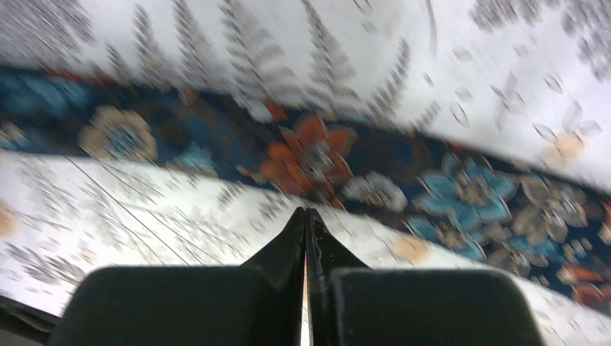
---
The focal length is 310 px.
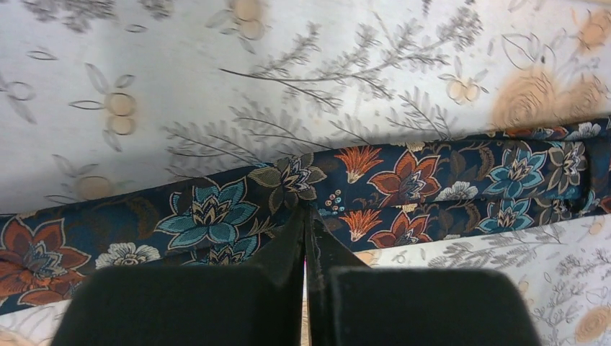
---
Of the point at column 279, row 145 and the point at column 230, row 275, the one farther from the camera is the point at column 279, row 145.
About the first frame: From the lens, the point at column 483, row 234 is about 147 mm away.
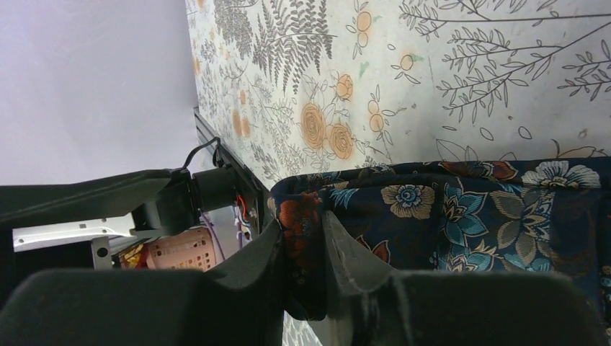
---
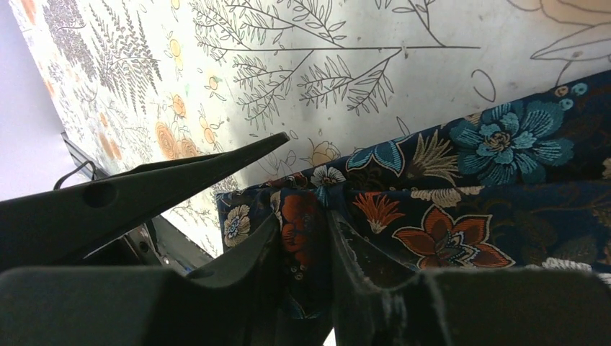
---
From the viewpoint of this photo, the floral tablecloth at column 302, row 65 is 137 mm away.
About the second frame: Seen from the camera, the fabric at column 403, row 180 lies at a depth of 151 mm.
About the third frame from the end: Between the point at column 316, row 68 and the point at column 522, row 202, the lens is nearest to the point at column 316, row 68.
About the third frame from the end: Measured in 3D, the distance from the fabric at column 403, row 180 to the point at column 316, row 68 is 67 mm.
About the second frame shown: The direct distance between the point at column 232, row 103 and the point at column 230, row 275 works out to 107 mm.
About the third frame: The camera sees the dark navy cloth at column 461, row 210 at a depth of 132 mm.
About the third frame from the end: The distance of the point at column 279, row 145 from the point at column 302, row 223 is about 40 mm.
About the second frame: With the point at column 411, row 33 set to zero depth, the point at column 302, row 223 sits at -21 mm.
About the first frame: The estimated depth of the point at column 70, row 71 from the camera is 133 mm.
